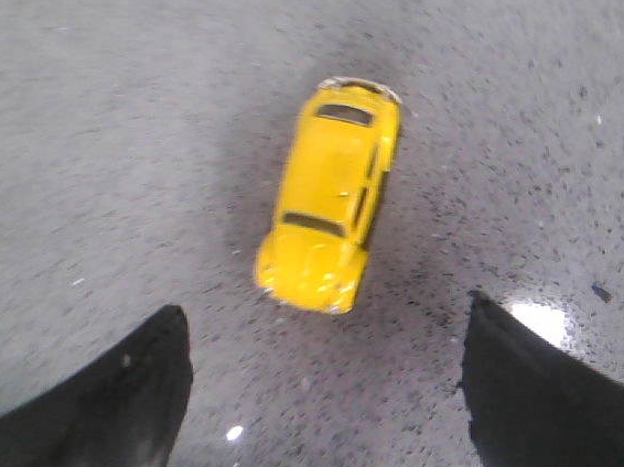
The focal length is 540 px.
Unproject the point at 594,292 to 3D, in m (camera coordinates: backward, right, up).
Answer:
(-0.231, 0.120, -0.025)

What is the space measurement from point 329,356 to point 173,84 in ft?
0.51

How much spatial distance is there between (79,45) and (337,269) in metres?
0.19

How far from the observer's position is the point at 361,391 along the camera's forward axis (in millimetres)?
246

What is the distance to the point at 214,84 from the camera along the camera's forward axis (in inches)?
10.74

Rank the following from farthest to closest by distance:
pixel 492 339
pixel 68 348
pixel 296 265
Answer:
pixel 68 348 > pixel 296 265 > pixel 492 339

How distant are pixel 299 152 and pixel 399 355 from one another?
10.0 cm

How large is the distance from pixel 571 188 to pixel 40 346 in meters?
0.26

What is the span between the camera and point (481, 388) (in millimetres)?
105

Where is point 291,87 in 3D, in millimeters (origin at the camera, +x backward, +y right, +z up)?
(-265, -10, 72)

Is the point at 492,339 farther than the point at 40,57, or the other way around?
the point at 40,57

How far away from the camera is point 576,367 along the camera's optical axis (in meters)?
0.08

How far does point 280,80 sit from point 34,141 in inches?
5.29

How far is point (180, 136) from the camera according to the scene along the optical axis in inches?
10.78

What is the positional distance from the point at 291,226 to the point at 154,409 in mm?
130

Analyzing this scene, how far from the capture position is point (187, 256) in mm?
267

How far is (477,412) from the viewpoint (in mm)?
109

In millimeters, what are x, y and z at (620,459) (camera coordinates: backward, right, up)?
(-61, 34, -25)

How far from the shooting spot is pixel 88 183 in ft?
0.92

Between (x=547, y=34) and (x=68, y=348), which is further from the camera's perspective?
(x=68, y=348)

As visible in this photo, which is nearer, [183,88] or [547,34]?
[547,34]

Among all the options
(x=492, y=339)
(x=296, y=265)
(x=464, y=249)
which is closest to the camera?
(x=492, y=339)

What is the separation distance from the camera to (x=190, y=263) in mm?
267
